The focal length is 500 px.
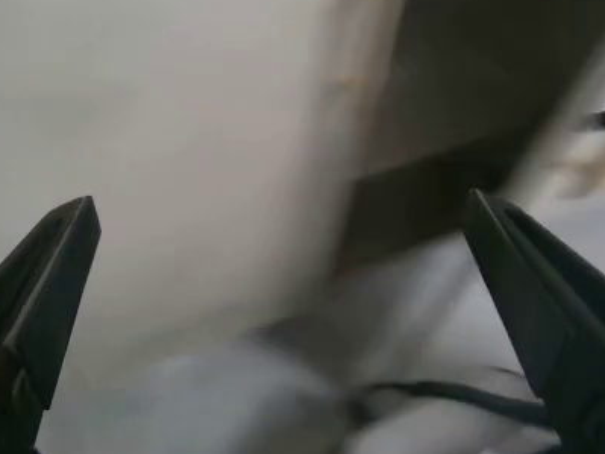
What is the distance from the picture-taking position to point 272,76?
13.92 inches

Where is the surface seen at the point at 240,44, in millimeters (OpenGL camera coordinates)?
(-40, 115, -312)

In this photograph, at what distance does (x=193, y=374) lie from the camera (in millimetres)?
848

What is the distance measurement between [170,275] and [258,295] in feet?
0.611

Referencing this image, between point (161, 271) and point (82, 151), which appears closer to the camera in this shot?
point (82, 151)

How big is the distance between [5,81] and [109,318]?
13.86 inches

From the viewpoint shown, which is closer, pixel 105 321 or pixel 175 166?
pixel 175 166

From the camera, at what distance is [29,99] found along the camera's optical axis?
0.871ft

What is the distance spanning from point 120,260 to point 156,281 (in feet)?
0.241

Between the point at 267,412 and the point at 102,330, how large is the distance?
376 millimetres

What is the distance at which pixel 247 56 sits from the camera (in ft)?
1.065

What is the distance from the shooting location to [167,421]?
0.795 metres

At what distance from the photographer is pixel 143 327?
60.2 centimetres

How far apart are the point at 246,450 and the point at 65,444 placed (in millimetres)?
309

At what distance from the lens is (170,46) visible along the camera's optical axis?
11.22 inches

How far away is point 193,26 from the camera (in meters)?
0.282

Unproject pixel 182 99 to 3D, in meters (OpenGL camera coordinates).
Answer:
(-0.080, 0.085, -0.323)

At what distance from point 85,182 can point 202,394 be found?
0.585m

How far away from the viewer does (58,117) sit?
284mm

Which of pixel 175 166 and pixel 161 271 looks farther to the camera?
pixel 161 271

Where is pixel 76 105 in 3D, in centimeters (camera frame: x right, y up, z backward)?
(-13.6, 7.3, -28.3)
